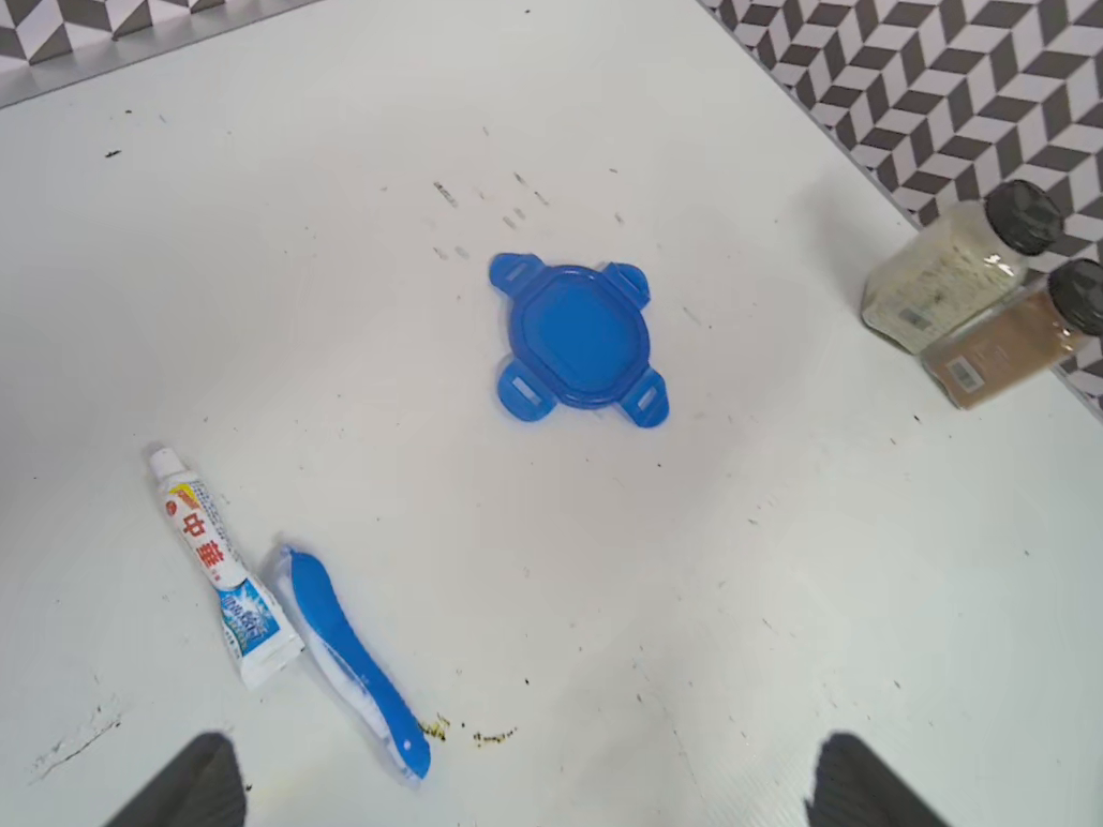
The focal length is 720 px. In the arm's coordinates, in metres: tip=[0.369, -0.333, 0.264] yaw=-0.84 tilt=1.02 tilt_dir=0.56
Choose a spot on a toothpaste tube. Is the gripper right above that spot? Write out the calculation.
Toothpaste tube: pixel (263, 641)
Spot straight below the gripper: (340, 781)
Offset right in the picture ~ -0.037 m
Offset up in the picture ~ 0.048 m
Picture right, in the arm's axes = (cos(yaw), sin(yaw)) = (cos(-0.84), sin(-0.84)) = (0.667, -0.745)
Picture up, in the arm's axes = (-sin(yaw), cos(yaw)) = (0.745, 0.667)
Move = offset right * picture right + offset up * picture up = -0.037 * (0.667, -0.745) + 0.048 * (0.745, 0.667) = (0.011, 0.060) m
Goal = tip + move = (0.369, -0.333) + (0.011, 0.060) = (0.380, -0.273) m
Distance to move = sqrt(0.011**2 + 0.060**2) = 0.061 m
Lined up (within 0.02 m)? 0.061 >= 0.02, so no
